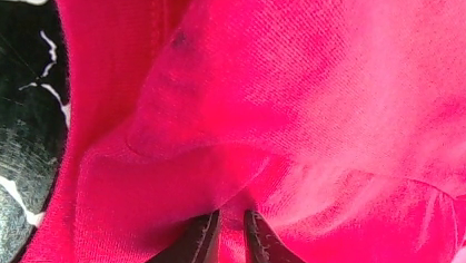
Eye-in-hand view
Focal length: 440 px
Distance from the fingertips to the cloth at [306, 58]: 2.5 inches.
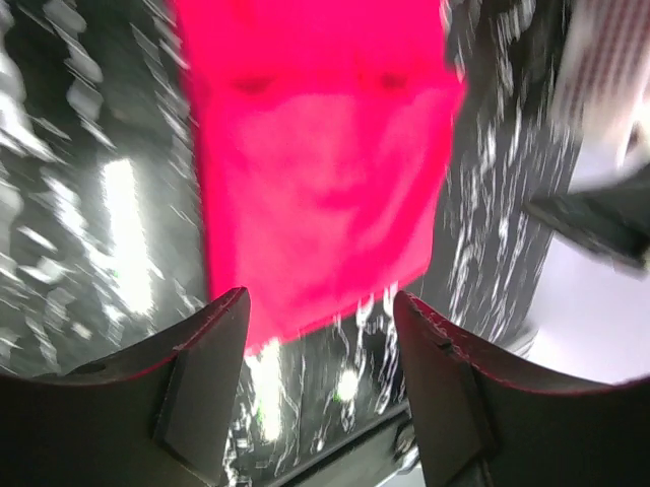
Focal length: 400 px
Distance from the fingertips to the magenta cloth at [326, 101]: 7.2 inches.
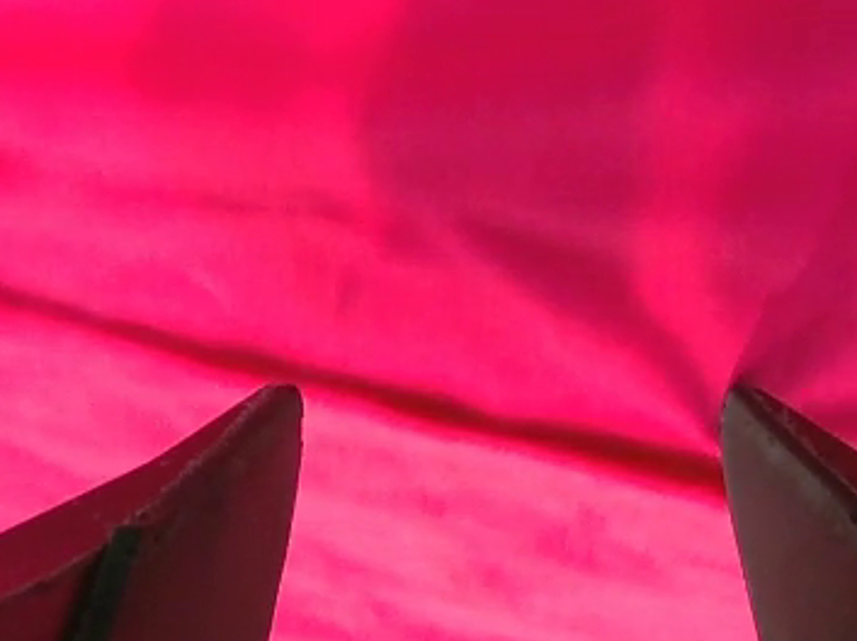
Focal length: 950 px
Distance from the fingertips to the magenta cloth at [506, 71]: 2.2 inches.
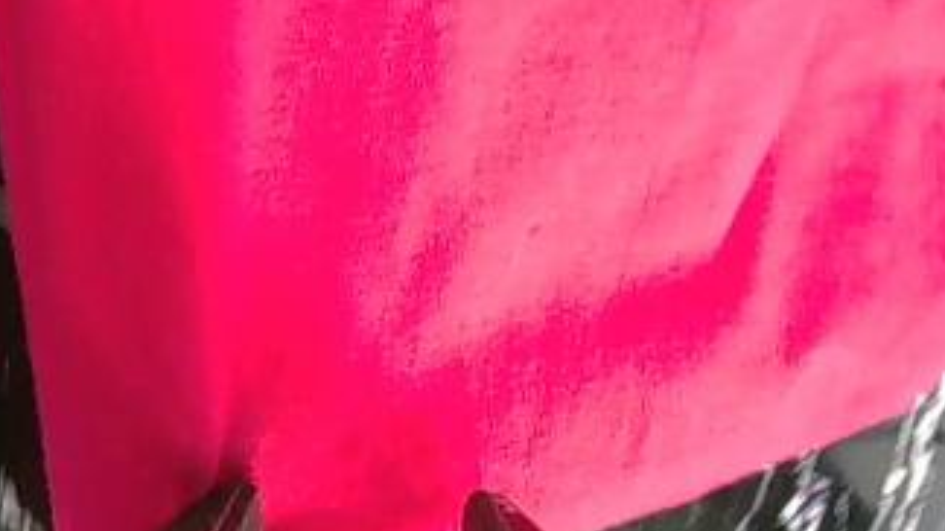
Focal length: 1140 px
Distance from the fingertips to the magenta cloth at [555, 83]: 2.4 inches.
